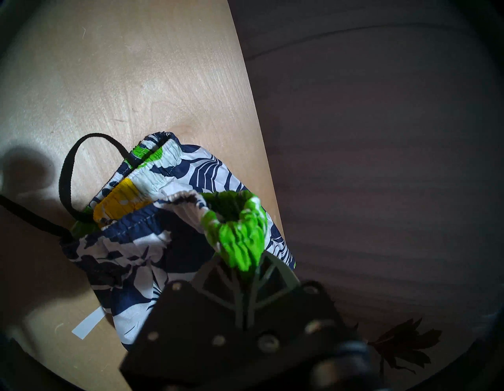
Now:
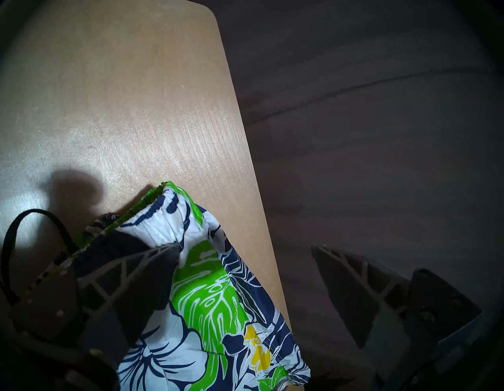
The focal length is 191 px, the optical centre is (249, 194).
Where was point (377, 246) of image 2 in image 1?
[346, 178]
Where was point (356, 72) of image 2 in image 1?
[329, 19]
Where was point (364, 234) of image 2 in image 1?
[336, 168]
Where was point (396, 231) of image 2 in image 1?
[363, 163]
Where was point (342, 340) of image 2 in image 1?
[319, 265]
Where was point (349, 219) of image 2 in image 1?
[322, 155]
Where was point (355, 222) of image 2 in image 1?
[328, 157]
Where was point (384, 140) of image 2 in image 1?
[353, 81]
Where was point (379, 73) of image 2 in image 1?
[350, 21]
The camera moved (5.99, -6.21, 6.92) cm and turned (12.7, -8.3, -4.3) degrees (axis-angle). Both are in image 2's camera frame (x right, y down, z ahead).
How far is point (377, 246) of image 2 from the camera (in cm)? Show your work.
Same point in image 1: (346, 178)
Lens distortion: too large to triangulate
Depth by eye ~ 71.4 cm
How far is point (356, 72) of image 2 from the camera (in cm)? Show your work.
Same point in image 1: (329, 19)
Lens distortion: too large to triangulate
Depth by eye ~ 54.6 cm
